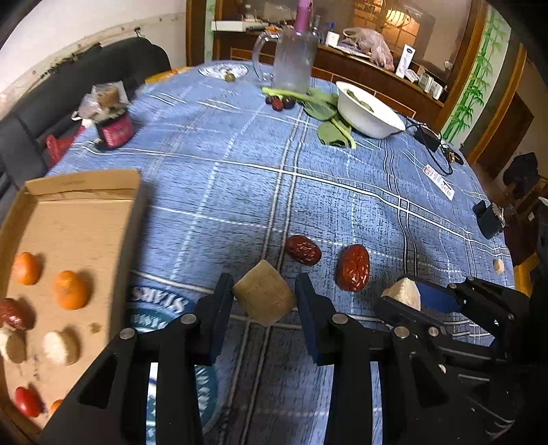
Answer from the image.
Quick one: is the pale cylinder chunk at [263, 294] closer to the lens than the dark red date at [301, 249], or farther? closer
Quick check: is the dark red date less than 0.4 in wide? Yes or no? no
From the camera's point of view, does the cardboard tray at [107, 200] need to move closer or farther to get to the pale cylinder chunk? closer
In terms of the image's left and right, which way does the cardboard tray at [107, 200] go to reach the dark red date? right
